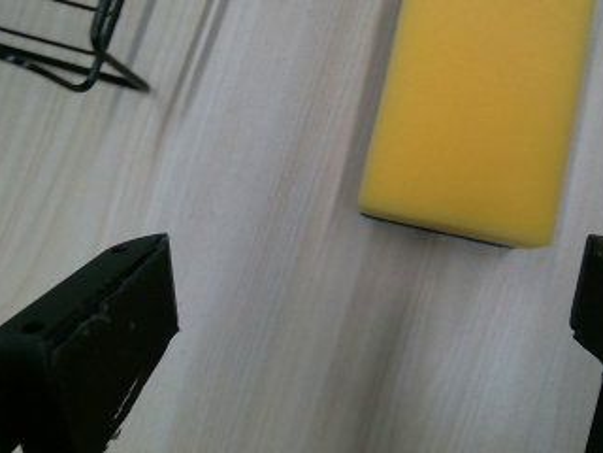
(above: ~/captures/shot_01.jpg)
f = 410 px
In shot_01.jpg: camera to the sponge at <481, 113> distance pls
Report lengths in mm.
136 millimeters.
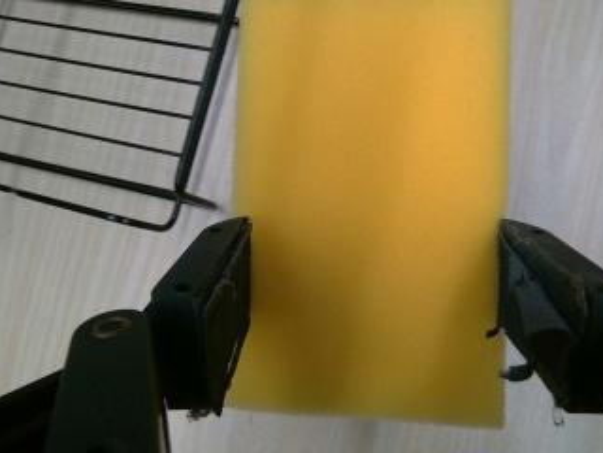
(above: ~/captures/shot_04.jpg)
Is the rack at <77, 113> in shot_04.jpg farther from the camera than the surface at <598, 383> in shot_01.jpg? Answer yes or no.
Yes.
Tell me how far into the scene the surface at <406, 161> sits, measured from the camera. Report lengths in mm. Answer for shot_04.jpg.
94 millimeters.
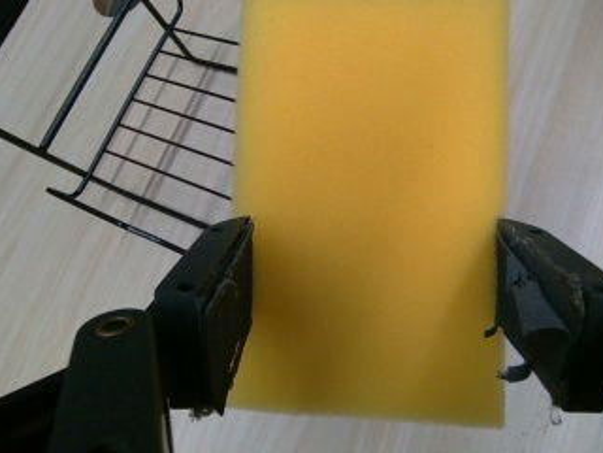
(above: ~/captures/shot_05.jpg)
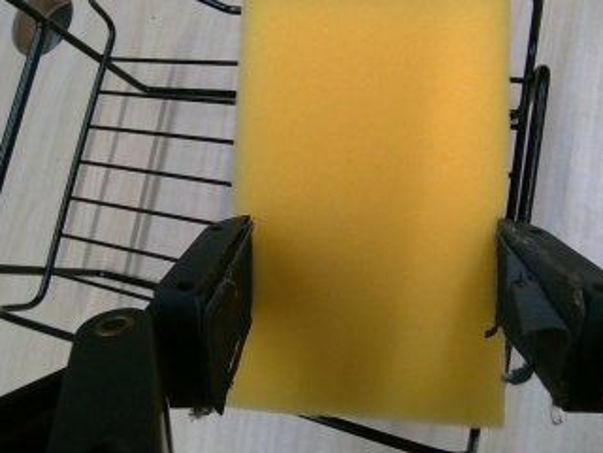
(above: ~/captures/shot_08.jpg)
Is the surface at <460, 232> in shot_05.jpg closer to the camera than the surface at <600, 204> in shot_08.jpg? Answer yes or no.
Yes.
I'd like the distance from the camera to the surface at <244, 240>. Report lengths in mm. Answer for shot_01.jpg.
184 millimeters.
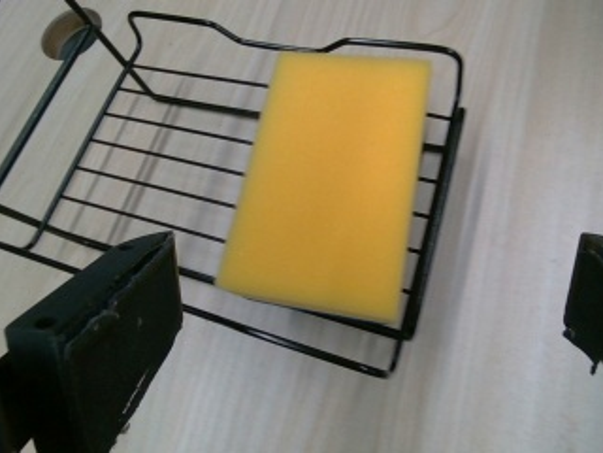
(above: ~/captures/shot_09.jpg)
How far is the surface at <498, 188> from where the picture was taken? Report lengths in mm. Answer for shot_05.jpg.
92 millimeters.
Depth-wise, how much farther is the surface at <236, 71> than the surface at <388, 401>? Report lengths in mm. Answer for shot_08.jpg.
131 millimeters.
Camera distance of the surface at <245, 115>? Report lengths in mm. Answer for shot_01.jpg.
191 millimeters.
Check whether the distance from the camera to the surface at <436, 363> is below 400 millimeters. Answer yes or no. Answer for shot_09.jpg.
Yes.
